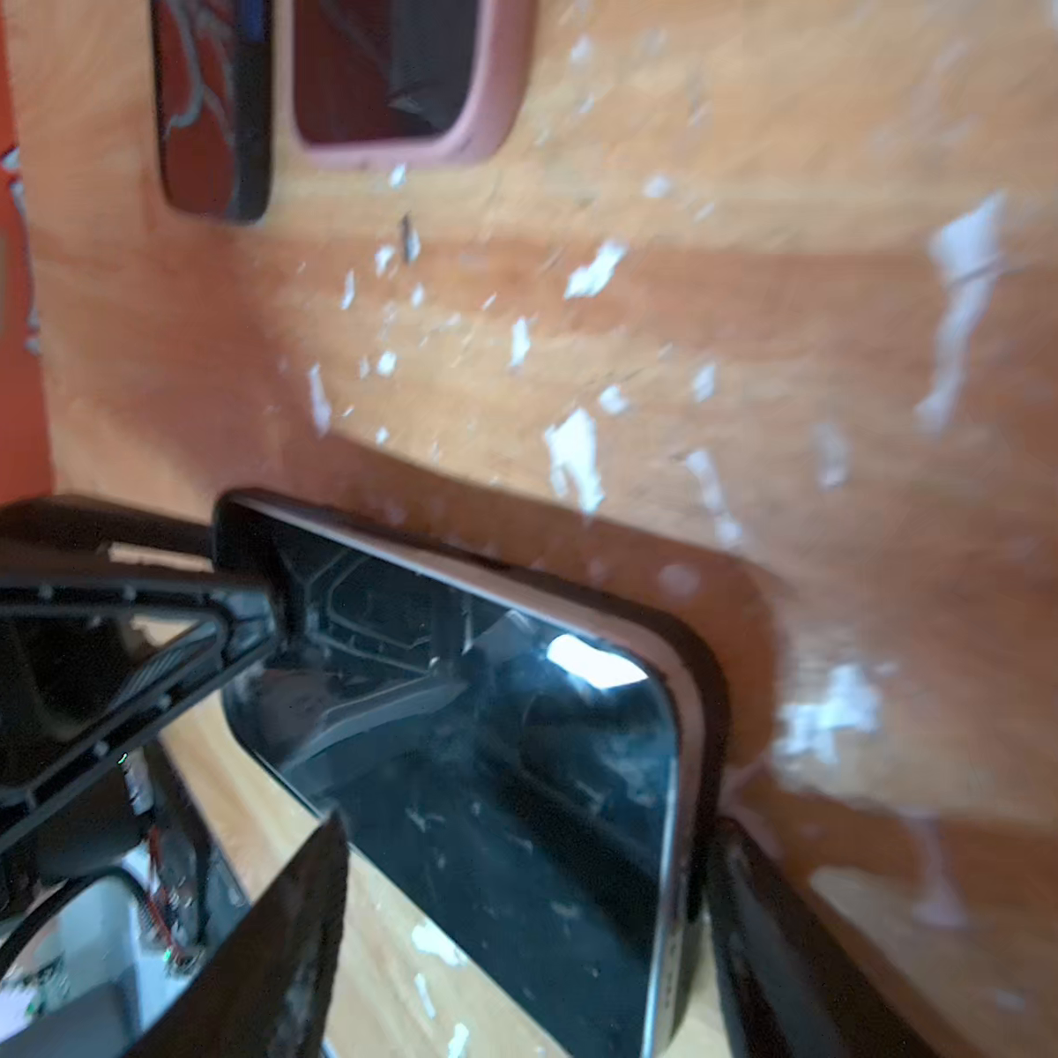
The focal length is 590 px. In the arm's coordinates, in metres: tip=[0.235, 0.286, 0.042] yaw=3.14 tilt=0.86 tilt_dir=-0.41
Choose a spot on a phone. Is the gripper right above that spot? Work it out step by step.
Phone: at (477, 707)
Going straight down, the gripper lands at: (568, 816)
Offset right in the image ≈ -0.021 m
Offset up in the image ≈ 0.012 m
Image right, in the arm's axes = (cos(yaw), sin(yaw)) = (cos(3.14), sin(3.14)) = (-1.000, 0.002)
Image up, in the arm's axes = (-sin(yaw), cos(yaw)) = (-0.002, -1.000)
Move = offset right × image right + offset up × image up = -0.021 × (-1.000, 0.002) + 0.012 × (-0.002, -1.000) = (0.021, -0.012) m
Target = tip + move = (0.235, 0.286) + (0.021, -0.012) = (0.256, 0.274) m
Distance to move = √(0.021² + (-0.012)²) = 0.024 m
Lined up (within 0.02 m)? 0.024 ≥ 0.02, so no
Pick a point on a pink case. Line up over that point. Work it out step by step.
Pink case: at (483, 126)
Going straight down, the gripper lands at: (568, 816)
Offset right in the image ≈ -0.024 m
Offset up in the image ≈ 0.111 m
Image right, in the arm's axes = (cos(yaw), sin(yaw)) = (cos(3.14), sin(3.14)) = (-1.000, 0.002)
Image up, in the arm's axes = (-sin(yaw), cos(yaw)) = (-0.002, -1.000)
Move = offset right × image right + offset up × image up = -0.024 × (-1.000, 0.002) + 0.111 × (-0.002, -1.000) = (0.024, -0.111) m
Target = tip + move = (0.235, 0.286) + (0.024, -0.111) = (0.259, 0.175) m
Distance to move = √(0.024² + (-0.111)²) = 0.114 m
Lined up to begin with (within 0.02 m)? 0.114 ≥ 0.02, so no
